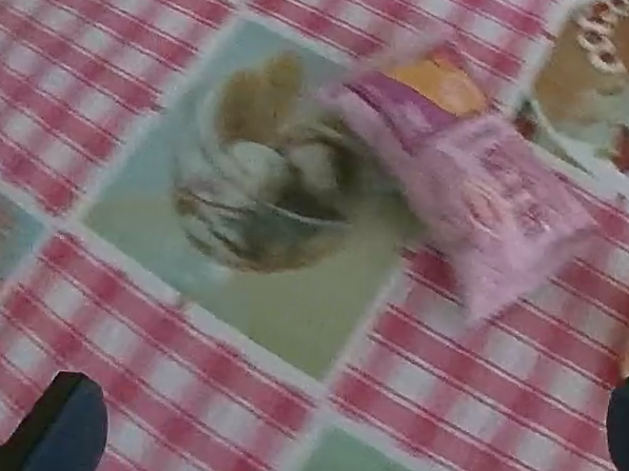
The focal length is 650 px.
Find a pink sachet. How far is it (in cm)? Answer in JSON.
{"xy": [504, 220], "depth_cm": 20.3}
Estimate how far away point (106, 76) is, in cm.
26.0
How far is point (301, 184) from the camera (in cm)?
24.2
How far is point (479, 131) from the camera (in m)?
0.212
